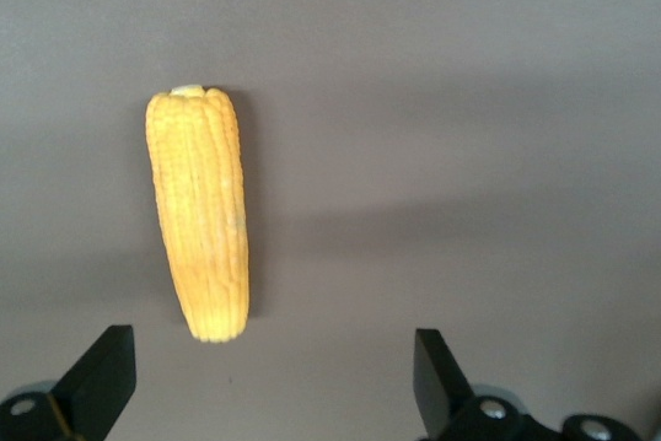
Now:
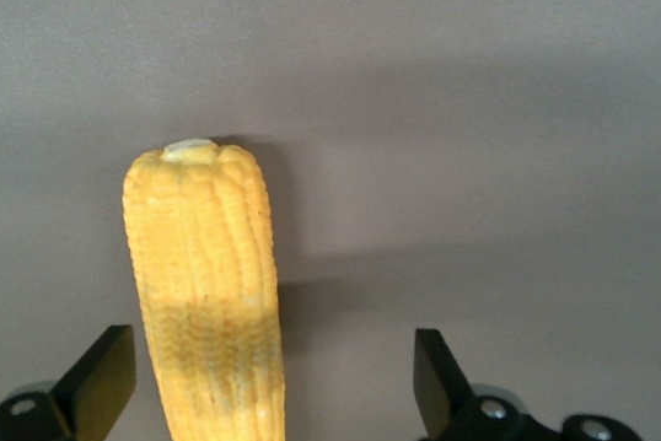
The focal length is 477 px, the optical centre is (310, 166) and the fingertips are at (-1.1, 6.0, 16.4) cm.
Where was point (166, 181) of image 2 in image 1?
[175, 105]
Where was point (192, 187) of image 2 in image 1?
[190, 109]
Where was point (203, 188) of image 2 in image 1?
[197, 110]
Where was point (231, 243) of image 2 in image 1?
[214, 145]
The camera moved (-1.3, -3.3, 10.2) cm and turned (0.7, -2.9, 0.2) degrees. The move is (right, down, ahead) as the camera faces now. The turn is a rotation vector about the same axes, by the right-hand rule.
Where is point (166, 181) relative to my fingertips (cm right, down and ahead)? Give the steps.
Same point in image 1: (175, 105)
Lens distortion: small
Corrected for the turn = (175, 105) rotated by (-0.7, 2.9, -0.2) degrees = (201, 112)
Disparity in y = 112 − 181 = -69 px
Pixels from centre = 112 − 166 = -54 px
Depth = (focal length × move down − pixels from centre × move ahead) ÷ disparity = (477 × (-3.3) − (-54) × 10.2) ÷ (-69) = (-1574.1 − (-550.8)) ÷ (-69) = -1023.3 ÷ (-69) = 14.8 cm
Right of the camera = (x − centre x) × depth ÷ focal length = (166 − 310) × 14.8 ÷ 477 = -4.5 cm
Down from the camera = (y − centre y) × depth ÷ focal length = (181 − 166) × 14.8 ÷ 477 = 0.5 cm
From the fingertips = (right, down, depth) − fingertips = (-4.5, 0.5, 14.8) − (-1.1, 6.0, 16.4) = (-3.4, -5.5, -1.6) cm
Between the fingers? no
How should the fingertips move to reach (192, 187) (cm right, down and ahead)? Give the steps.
Same point in image 1: (190, 109)
Lens distortion: small
Corrected for the turn = (190, 109) rotated by (-0.7, 2.9, -0.2) degrees = (215, 116)
Disparity in y = 116 − 187 = -71 px
Pixels from centre = 116 − 166 = -50 px
Depth = (focal length × move down − pixels from centre × move ahead) ÷ disparity = (477 × (-3.3) − (-50) × 10.2) ÷ (-71) = (-1574.1 − (-510)) ÷ (-71) = -1064.1 ÷ (-71) = 15.0 cm
Right of the camera = (x − centre x) × depth ÷ focal length = (192 − 310) × 15.0 ÷ 477 = -3.7 cm
Down from the camera = (y − centre y) × depth ÷ focal length = (187 − 166) × 15.0 ÷ 477 = 0.7 cm
From the fingertips = (right, down, depth) − fingertips = (-3.7, 0.7, 15.0) − (-1.1, 6.0, 16.4) = (-2.6, -5.3, -1.4) cm
Between the fingers? no
